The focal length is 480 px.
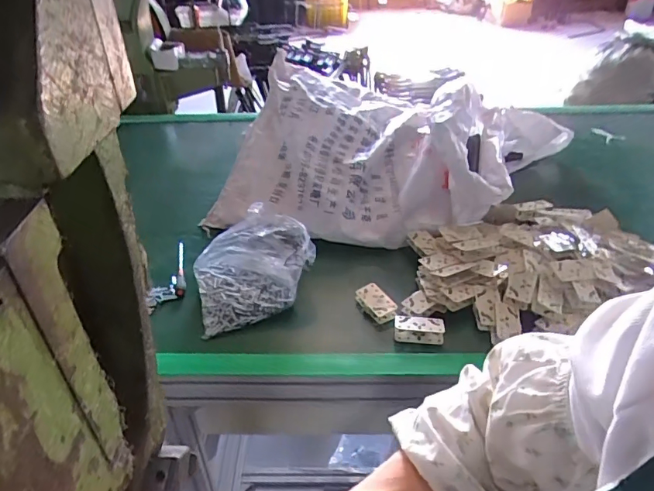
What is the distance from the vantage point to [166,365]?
2.437 ft

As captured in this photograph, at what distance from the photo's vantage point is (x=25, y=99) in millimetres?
137

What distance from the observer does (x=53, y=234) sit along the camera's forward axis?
14.8 centimetres

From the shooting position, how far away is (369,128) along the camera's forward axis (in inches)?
46.14

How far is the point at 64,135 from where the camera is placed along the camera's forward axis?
0.502 feet

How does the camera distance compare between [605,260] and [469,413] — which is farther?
[605,260]

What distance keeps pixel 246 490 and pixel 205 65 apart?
1.598 meters

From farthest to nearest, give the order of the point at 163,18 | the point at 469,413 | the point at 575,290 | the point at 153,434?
the point at 163,18, the point at 575,290, the point at 469,413, the point at 153,434

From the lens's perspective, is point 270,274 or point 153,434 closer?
point 153,434

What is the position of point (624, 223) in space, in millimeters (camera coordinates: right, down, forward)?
(824, -61, 1342)

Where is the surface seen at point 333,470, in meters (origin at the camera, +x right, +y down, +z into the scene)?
(0.018, 0.629, 1.326)

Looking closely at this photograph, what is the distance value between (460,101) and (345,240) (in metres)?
0.395

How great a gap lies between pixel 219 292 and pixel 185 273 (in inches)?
4.69

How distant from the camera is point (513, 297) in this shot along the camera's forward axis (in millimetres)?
819

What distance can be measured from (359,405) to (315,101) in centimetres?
71.1

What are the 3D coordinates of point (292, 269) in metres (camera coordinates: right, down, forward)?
(-0.062, 0.044, 0.851)

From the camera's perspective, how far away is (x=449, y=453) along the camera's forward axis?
351 millimetres

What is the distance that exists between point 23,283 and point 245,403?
70.1 centimetres

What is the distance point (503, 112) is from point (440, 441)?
3.578 feet

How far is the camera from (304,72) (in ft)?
4.027

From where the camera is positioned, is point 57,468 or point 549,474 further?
point 549,474

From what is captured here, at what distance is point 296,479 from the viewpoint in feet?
4.320

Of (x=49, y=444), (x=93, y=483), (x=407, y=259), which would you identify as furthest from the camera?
(x=407, y=259)
